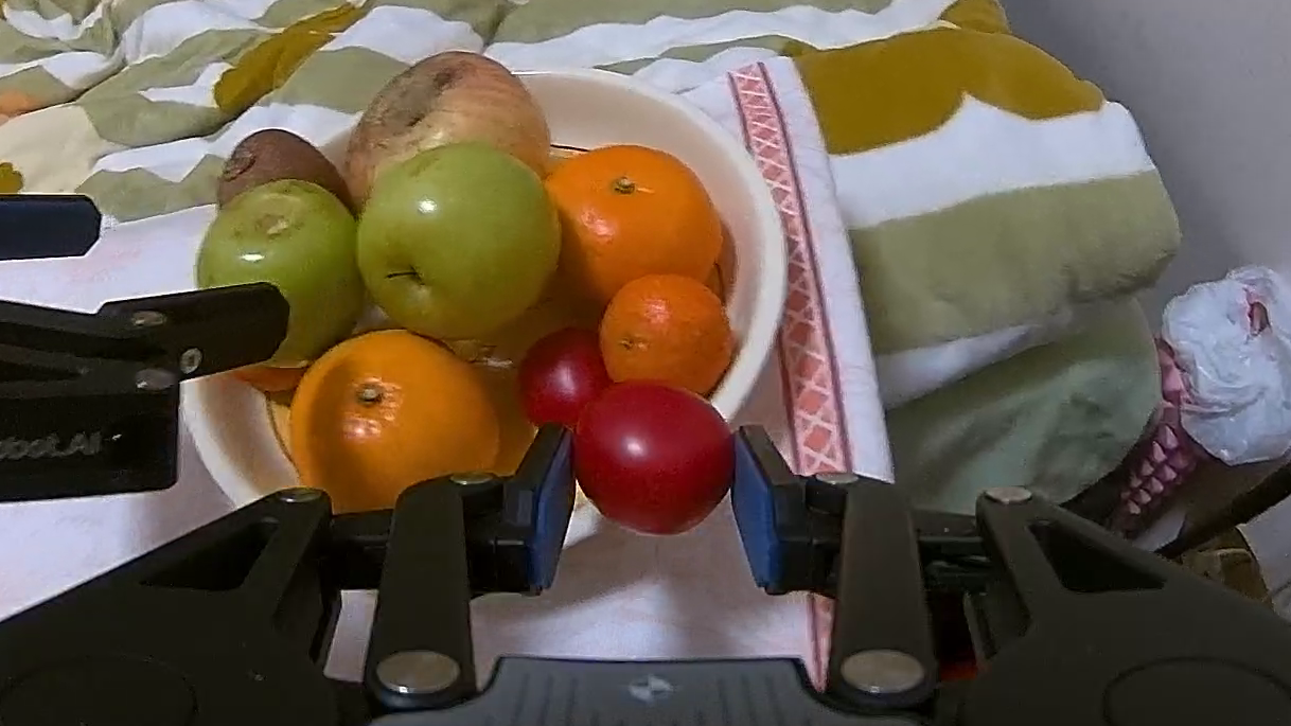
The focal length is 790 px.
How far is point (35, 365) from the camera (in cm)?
10.4
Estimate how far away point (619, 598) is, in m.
0.199
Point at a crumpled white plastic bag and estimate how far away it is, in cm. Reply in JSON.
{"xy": [1240, 363], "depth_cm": 47.6}
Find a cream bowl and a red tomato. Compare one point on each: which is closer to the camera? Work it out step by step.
Cream bowl: pixel (759, 209), depth: about 24.0 cm
Red tomato: pixel (565, 375), depth: about 21.5 cm
Compare the depths: 21.5 < 24.0
Answer: red tomato
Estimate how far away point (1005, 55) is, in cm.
44.6
